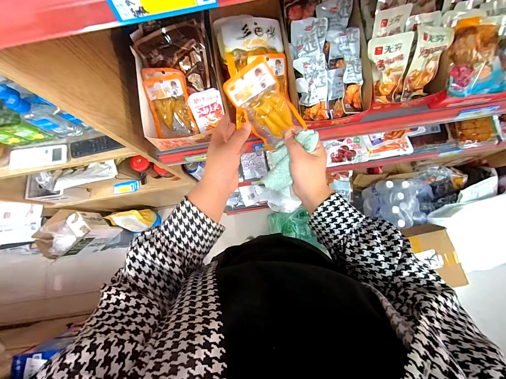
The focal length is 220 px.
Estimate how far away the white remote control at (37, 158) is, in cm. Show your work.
Edge pixels: (9, 160), (67, 153)
Real size across the view: about 14.1 cm
Size in the image = sqrt((67 - 9)^2 + (160 - 153)^2) = 58 px
Depth = focal length * real size / size in the image = 220 * 14.1 / 58 = 53.5 cm
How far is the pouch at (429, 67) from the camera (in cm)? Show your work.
Edge pixels: (428, 25), (410, 100)
Real size across the view: about 16.0 cm
Size in the image = sqrt((428 - 410)^2 + (100 - 25)^2) = 77 px
Depth = focal length * real size / size in the image = 220 * 16.0 / 77 = 45.7 cm
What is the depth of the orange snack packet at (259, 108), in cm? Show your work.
Edge pixels: (240, 70), (283, 140)
Real size across the view: about 14.2 cm
Size in the image = sqrt((283 - 240)^2 + (140 - 70)^2) = 82 px
Depth = focal length * real size / size in the image = 220 * 14.2 / 82 = 38.1 cm
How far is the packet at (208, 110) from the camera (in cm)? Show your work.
Edge pixels: (194, 92), (209, 130)
Real size across the view: about 9.3 cm
Size in the image = sqrt((209 - 194)^2 + (130 - 92)^2) = 41 px
Depth = focal length * real size / size in the image = 220 * 9.3 / 41 = 49.9 cm
